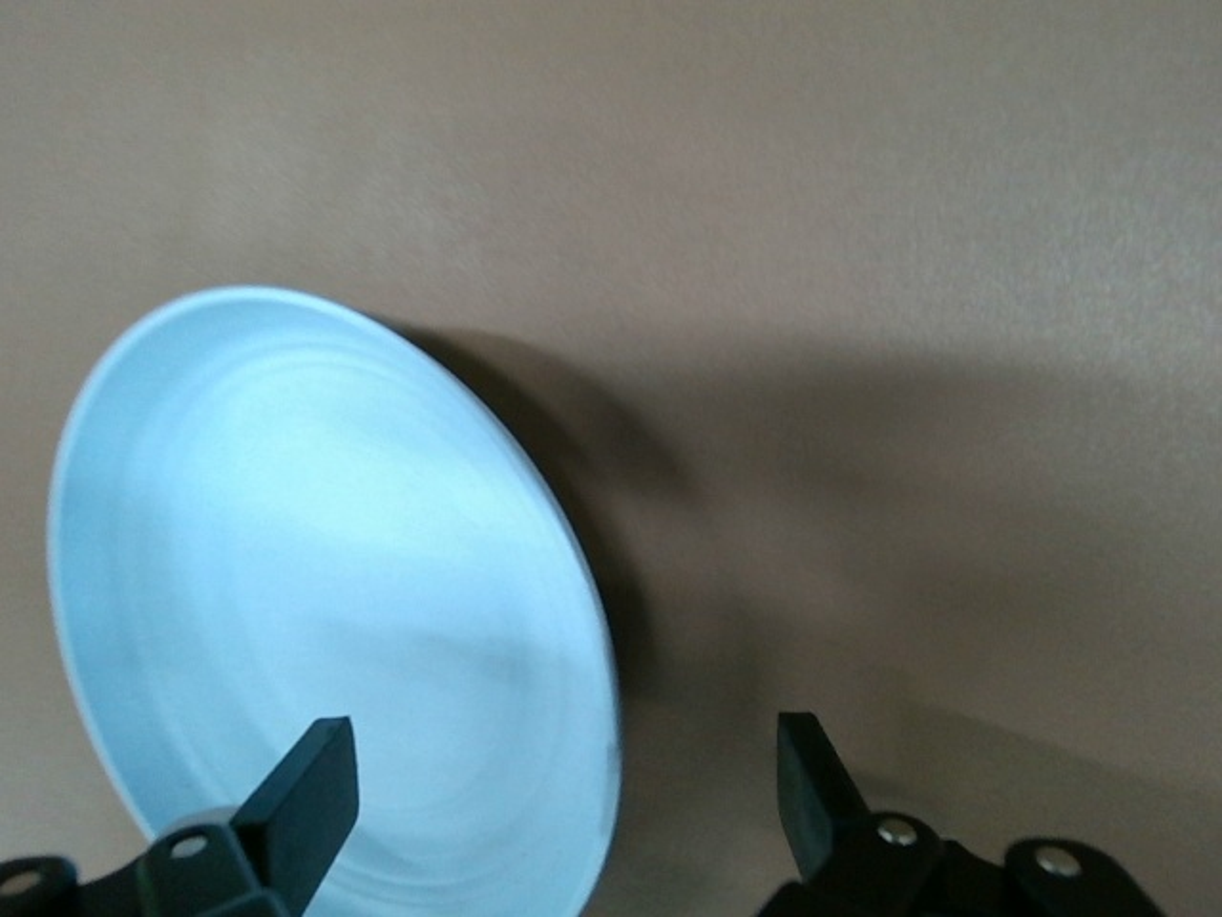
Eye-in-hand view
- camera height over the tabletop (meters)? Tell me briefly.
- It's 0.167 m up.
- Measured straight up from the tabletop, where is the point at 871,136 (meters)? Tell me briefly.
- It's 0.000 m up.
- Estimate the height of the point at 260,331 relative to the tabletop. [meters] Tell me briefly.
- It's 0.017 m up.
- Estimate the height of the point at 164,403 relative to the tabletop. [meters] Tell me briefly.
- It's 0.017 m up.
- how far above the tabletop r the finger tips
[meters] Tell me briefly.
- I'd estimate 0.029 m.
